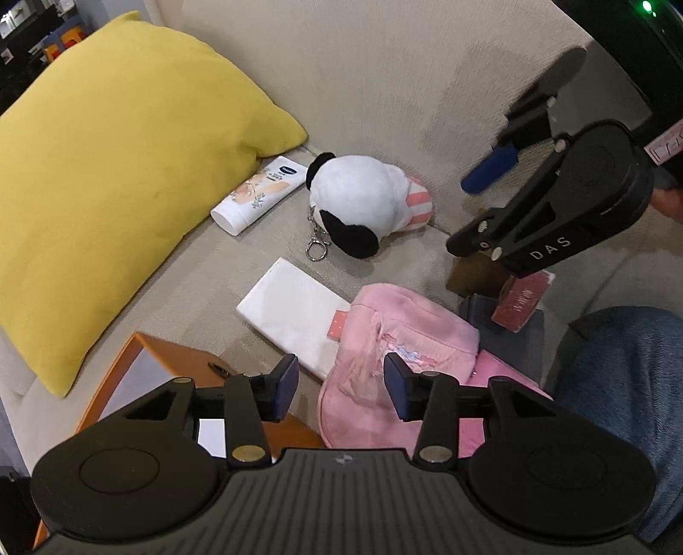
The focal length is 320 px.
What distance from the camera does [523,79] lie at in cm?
15.2

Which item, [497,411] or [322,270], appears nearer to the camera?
[497,411]

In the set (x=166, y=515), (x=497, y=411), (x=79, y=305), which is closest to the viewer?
(x=166, y=515)

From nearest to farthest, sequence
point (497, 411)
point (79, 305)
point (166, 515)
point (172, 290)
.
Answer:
point (166, 515), point (497, 411), point (79, 305), point (172, 290)

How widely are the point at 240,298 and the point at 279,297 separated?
60 mm

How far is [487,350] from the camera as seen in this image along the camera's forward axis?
20.2cm

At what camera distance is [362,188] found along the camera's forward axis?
0.753 feet

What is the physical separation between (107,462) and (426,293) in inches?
9.93

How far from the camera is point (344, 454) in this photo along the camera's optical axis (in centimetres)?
6.0

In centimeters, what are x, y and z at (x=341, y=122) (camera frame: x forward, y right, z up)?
(28.4, -0.5, 16.0)

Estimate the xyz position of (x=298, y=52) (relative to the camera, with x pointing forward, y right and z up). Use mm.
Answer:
(236, -46, 219)

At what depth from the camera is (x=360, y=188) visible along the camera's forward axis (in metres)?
0.230

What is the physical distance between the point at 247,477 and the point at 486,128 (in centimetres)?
24.6

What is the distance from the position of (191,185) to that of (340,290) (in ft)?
0.578

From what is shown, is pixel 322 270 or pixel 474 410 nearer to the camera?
pixel 474 410

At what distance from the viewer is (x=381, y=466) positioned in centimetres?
5.6

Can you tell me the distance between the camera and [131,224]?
0.235 m

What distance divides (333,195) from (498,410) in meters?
0.195

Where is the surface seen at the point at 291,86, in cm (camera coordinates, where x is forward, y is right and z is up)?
(27.4, -5.6, 20.2)

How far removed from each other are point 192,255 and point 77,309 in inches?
5.18

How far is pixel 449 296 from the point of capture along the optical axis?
0.263 meters

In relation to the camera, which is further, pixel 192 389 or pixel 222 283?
pixel 222 283

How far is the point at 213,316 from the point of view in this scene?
269 mm
